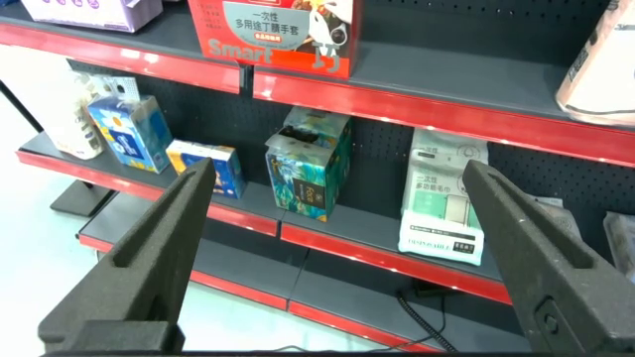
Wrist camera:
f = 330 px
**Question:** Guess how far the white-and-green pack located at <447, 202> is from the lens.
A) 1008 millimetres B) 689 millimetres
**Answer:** B) 689 millimetres

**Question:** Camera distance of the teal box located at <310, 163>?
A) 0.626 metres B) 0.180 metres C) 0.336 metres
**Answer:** A) 0.626 metres

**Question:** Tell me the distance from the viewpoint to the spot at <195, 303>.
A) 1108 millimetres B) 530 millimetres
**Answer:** A) 1108 millimetres

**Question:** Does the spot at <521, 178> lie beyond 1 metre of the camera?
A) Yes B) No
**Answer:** B) No

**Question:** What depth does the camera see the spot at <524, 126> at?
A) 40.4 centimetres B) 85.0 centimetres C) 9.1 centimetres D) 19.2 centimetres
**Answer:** A) 40.4 centimetres

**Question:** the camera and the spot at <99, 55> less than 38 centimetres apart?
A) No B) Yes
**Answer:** A) No

